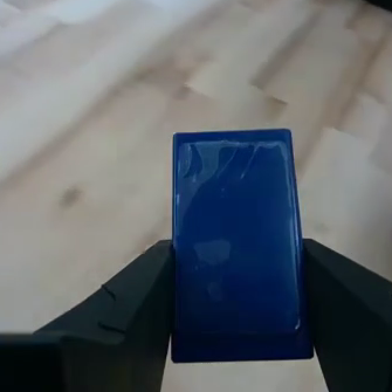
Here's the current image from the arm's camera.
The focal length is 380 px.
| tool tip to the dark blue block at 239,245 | 2.5 centimeters |
